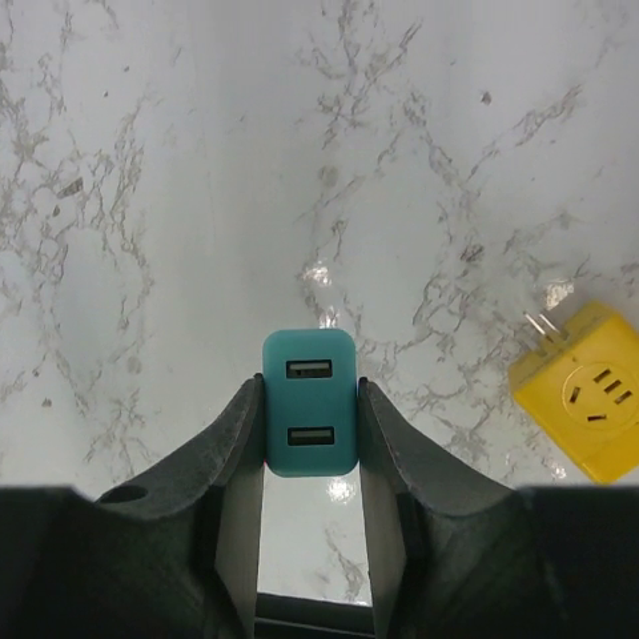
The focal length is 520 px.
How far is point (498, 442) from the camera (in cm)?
30.3
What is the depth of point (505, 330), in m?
0.293
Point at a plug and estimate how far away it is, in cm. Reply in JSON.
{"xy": [595, 386], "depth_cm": 22.8}
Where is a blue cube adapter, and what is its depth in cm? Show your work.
Pixel: (309, 365)
Edge pixels: (309, 329), (311, 475)
Size in pixels = sqrt((311 - 309)^2 + (475 - 329)^2) = 146 px
Physical size: about 3.9 cm
Distance from the camera = focal length * physical size / size in pixels = 520 * 3.9 / 146 = 13.9 cm
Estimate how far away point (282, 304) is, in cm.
33.3
